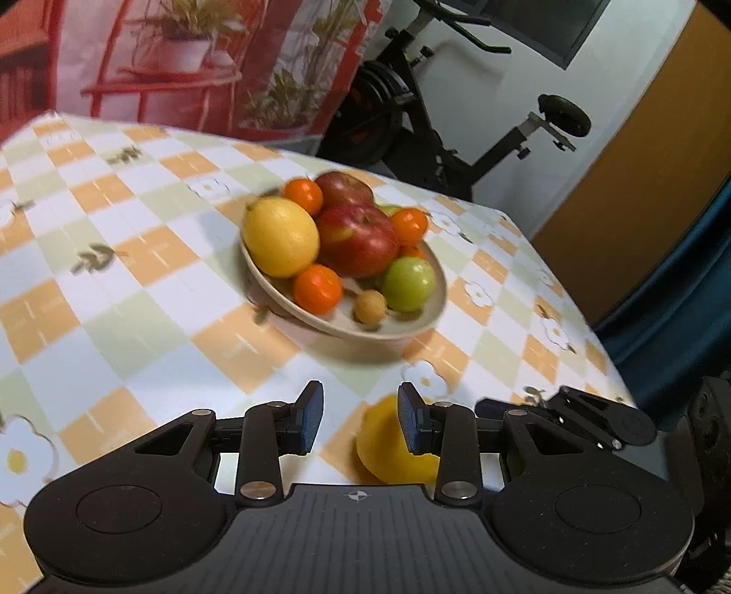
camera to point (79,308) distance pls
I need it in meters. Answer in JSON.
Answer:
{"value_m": 0.175}
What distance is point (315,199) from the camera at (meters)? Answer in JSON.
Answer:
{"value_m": 0.268}
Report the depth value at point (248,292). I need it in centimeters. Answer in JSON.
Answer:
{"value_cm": 24.9}
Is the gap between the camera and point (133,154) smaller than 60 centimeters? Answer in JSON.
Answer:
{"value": true}
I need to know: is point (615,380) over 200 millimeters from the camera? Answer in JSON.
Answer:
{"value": true}
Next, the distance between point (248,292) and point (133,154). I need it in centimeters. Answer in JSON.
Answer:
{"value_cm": 24.5}
